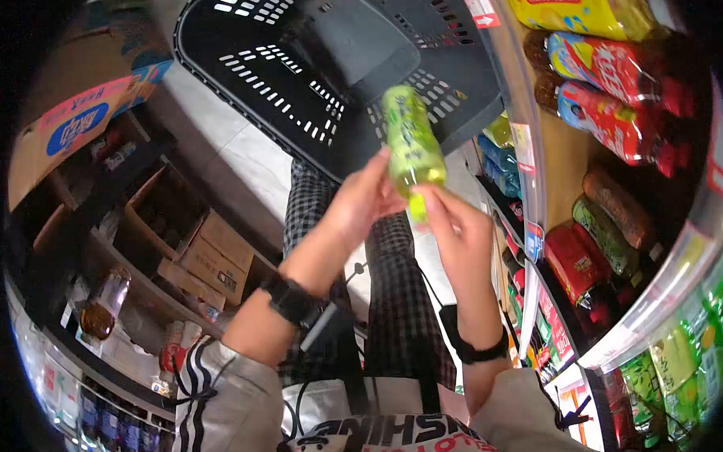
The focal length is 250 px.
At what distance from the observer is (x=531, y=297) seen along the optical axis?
1.999 feet

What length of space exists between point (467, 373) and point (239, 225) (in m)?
0.916

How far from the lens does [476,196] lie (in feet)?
2.904

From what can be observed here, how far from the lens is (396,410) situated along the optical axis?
0.267 meters

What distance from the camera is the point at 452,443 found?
13.3 cm

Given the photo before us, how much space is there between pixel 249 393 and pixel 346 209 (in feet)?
0.690

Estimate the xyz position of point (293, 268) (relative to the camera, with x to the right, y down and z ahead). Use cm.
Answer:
(-6.7, 4.1, 23.4)

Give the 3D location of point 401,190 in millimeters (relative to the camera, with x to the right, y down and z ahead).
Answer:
(42, -37, 252)

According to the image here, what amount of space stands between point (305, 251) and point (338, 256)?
0.115ft

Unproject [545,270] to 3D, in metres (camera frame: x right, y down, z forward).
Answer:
(0.404, 0.094, 0.423)

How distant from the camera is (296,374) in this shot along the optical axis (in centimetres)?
32.1

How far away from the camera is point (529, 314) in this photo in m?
0.683

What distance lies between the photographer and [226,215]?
879mm

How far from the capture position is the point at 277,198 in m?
0.908

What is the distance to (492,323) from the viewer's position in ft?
0.724

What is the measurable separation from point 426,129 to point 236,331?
301mm
